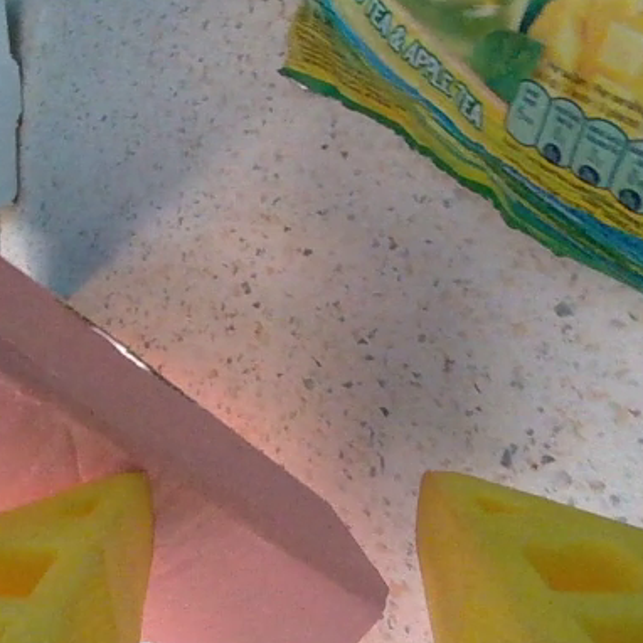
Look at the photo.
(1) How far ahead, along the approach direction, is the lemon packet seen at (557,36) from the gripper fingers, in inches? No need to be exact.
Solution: Roughly 2 in ahead of the tips.
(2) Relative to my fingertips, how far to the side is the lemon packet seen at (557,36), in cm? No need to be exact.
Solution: For the lemon packet seen at (557,36): 5 cm right.
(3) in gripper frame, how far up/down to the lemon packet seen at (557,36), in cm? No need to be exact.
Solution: For the arm to point straight at the lemon packet seen at (557,36), its up/down shift in the gripper frame is 6 cm up.
